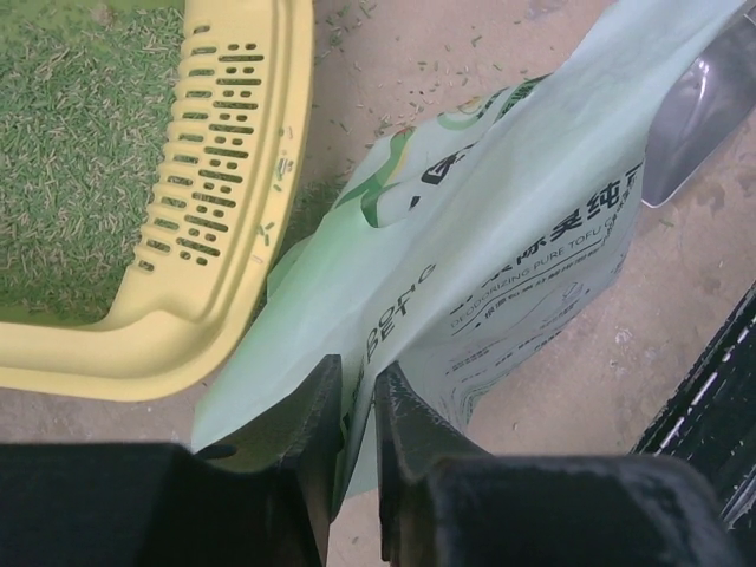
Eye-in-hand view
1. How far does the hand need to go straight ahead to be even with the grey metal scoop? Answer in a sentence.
The along-axis distance from the fingertips to the grey metal scoop works out to 236 mm.
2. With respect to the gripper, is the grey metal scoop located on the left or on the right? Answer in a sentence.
Compared with the jaws, the grey metal scoop is off to the right.
